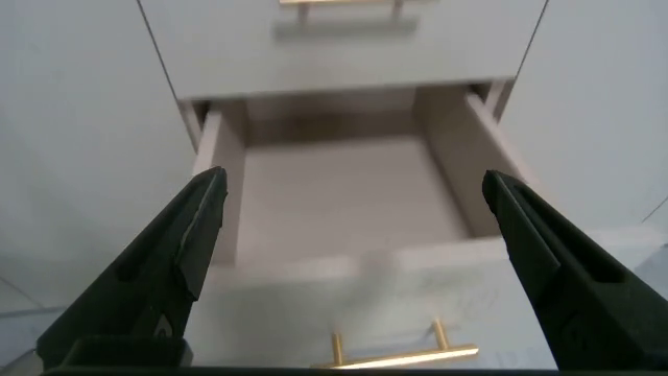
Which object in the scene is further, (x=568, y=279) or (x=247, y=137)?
(x=247, y=137)

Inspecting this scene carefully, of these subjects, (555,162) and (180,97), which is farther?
(555,162)

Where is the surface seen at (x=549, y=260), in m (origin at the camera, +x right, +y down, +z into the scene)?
(0.055, 0.018, 0.085)

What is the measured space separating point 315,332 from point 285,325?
0.092 feet

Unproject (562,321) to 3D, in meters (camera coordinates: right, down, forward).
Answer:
(0.057, 0.032, 0.082)

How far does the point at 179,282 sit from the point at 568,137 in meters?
0.465

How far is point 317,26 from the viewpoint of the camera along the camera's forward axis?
0.296m

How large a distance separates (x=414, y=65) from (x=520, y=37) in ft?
0.327

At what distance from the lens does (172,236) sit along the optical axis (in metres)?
0.090

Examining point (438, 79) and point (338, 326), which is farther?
point (438, 79)

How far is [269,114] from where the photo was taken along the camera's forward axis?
515 millimetres

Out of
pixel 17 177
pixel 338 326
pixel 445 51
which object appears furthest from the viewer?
pixel 17 177

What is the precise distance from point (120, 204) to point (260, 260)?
0.649 feet

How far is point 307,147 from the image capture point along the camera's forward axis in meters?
0.482

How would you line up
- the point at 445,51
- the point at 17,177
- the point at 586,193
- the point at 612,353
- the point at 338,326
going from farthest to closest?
the point at 586,193 → the point at 17,177 → the point at 445,51 → the point at 338,326 → the point at 612,353

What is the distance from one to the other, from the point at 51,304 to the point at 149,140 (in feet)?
1.326

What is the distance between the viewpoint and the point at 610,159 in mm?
440

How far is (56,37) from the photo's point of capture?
28.6cm

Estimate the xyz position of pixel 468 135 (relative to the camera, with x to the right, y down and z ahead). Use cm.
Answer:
(15.5, -5.7, 37.4)

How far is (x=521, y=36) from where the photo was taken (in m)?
0.317

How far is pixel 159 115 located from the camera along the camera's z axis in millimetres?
344

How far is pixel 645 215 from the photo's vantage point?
0.536m

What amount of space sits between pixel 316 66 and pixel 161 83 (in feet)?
0.476
